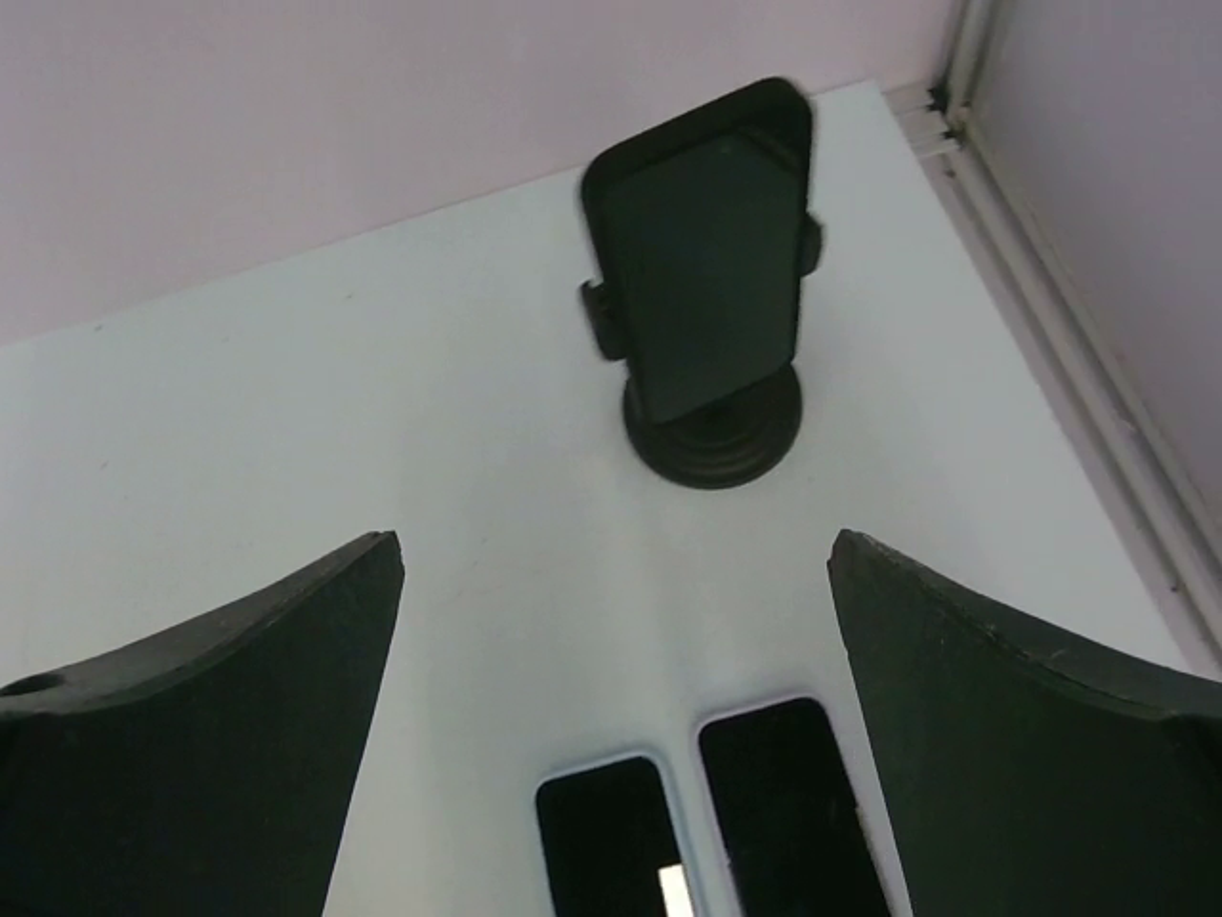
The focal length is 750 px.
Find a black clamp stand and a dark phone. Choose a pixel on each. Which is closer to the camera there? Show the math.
Black clamp stand: pixel (715, 436), depth ~ 44.2 cm
Dark phone: pixel (705, 247), depth ~ 24.5 cm
Comparison: 24.5 < 44.2
Answer: dark phone
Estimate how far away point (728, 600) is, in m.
0.420
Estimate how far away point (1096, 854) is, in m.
0.068
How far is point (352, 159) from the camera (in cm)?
51.3
